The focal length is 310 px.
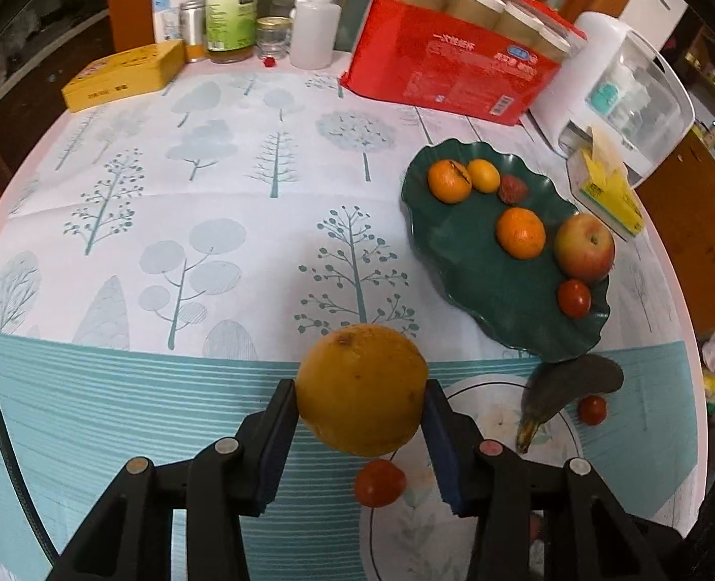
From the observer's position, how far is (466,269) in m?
0.239

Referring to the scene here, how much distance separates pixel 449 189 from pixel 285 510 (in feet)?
0.867

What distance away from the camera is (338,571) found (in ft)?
0.426

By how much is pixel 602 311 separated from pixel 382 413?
272mm

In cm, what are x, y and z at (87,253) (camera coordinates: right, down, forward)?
(-21.9, -3.5, 18.2)

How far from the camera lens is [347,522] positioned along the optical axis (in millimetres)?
147

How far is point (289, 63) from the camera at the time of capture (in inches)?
14.35

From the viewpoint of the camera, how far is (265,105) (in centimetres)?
29.9

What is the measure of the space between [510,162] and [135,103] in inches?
18.69

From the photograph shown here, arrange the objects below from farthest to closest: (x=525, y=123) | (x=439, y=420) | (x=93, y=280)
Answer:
(x=525, y=123), (x=93, y=280), (x=439, y=420)

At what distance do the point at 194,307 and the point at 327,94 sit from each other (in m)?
0.301

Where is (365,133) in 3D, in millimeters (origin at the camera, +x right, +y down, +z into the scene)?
(9, -167, 303)

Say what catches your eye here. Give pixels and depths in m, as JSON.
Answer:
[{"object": "tablecloth", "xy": [204, 219], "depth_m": 0.217}, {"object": "orange", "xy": [362, 389], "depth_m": 0.099}, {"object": "green plate", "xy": [483, 280], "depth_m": 0.240}, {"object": "red pack", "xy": [458, 61], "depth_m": 0.284}]

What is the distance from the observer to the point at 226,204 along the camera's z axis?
22.7 centimetres

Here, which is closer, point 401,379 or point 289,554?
point 401,379

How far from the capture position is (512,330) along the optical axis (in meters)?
0.211

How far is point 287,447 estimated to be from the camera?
8.9 centimetres

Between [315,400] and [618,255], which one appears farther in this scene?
[618,255]
